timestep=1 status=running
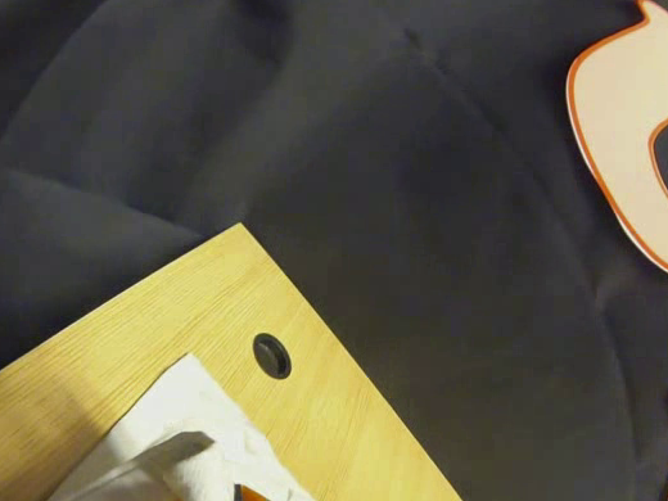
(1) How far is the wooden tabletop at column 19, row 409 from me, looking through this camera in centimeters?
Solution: About 17.7 centimetres from the camera.
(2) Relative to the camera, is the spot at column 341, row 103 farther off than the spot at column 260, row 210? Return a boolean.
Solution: False
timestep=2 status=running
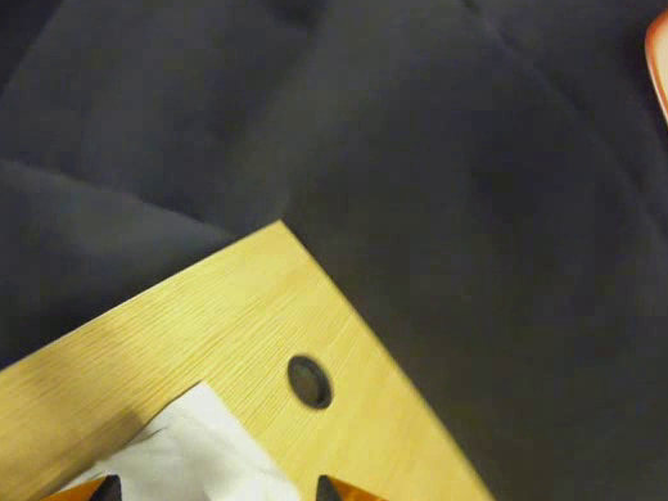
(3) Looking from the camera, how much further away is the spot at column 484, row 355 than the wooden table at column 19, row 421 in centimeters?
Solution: Roughly 27.1 centimetres farther from the camera.
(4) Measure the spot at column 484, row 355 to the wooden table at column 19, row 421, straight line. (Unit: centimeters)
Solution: ~43.0 centimetres
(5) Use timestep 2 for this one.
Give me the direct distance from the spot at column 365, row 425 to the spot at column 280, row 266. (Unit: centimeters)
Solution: It comes to 20.6 centimetres.
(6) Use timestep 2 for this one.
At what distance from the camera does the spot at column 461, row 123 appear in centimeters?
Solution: Approximately 33.2 centimetres.
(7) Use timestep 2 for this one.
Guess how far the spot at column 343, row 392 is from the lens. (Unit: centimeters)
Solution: Around 38.0 centimetres.
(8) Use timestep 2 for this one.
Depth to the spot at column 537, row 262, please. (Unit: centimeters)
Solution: I'd say 35.8 centimetres.
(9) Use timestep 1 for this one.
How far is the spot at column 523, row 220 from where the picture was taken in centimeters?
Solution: Approximately 42.2 centimetres.
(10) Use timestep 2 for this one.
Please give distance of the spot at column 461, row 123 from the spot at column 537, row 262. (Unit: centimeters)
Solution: roughly 15.5 centimetres
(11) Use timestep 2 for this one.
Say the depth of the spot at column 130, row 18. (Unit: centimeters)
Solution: I'd say 28.3 centimetres.
